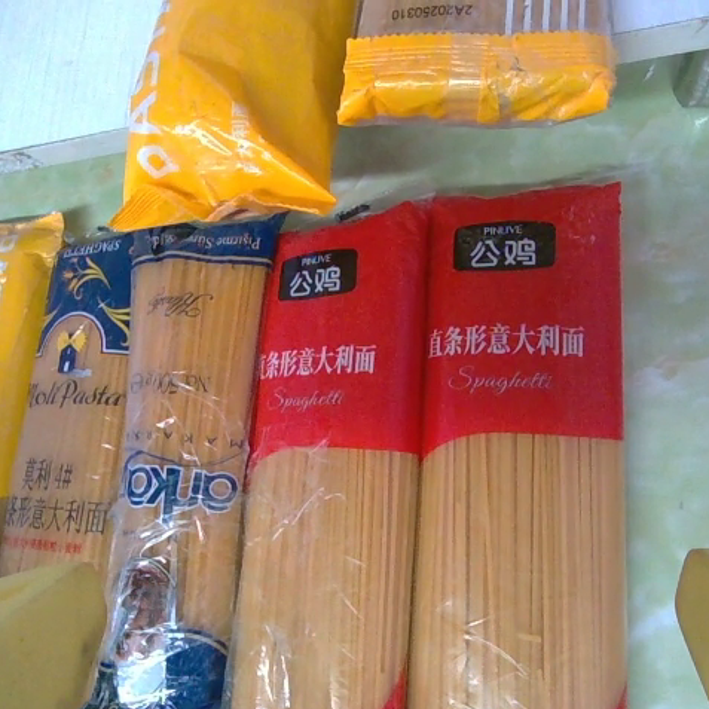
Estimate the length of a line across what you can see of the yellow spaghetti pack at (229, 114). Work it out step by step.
True size ≈ 6.9 cm
Edges: (131, 104), (335, 125)
Size in the image = √((335 - 131)² + (125 - 104)²) = 205 px
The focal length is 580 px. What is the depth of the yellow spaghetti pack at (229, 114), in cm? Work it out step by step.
Depth = focal length × true size / size in the image = 580 × 6.9 / 205 = 19.5 cm
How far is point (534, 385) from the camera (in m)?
0.214
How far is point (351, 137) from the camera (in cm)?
29.7
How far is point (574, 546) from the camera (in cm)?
20.1
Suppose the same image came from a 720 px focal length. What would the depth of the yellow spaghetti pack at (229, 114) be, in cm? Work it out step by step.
Depth = focal length × true size / size in the image = 720 × 6.9 / 205 = 24.2 cm
